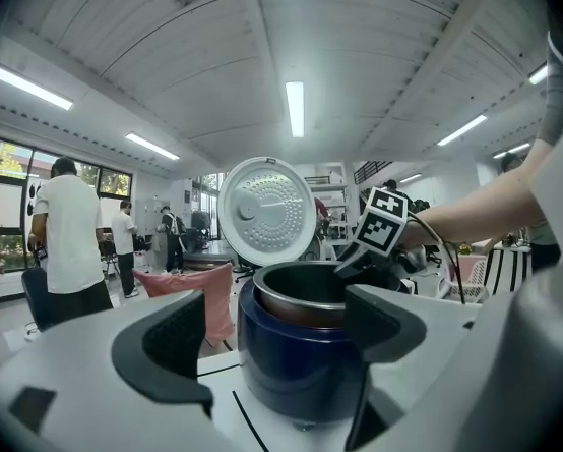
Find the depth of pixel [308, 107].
Looks like 201.8 cm.
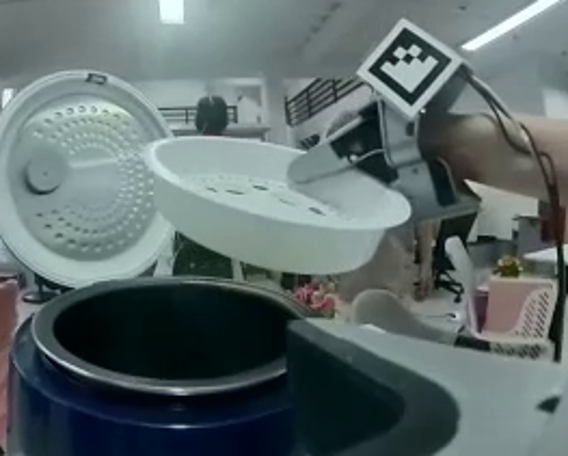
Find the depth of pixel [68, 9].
Looks like 203.0 cm.
